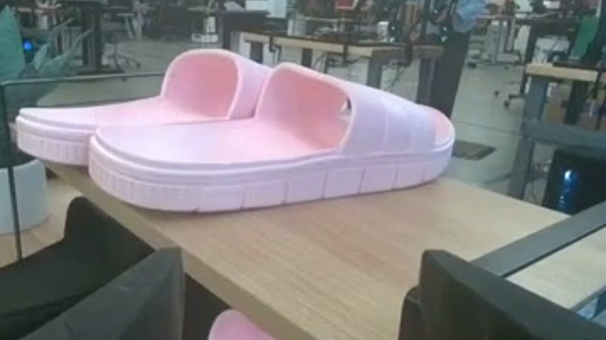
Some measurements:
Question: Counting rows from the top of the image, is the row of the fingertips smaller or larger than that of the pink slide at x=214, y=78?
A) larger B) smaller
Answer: A)

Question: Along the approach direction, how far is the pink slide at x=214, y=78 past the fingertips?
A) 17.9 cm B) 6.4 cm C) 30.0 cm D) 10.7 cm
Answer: C)

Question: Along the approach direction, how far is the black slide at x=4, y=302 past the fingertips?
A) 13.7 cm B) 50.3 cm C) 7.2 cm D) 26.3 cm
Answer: D)

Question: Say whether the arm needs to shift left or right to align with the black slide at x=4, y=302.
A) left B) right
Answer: A)

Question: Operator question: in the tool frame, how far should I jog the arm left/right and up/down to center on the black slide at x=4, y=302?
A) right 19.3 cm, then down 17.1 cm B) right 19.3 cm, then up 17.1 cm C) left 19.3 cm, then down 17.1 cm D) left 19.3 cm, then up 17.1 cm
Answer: C)

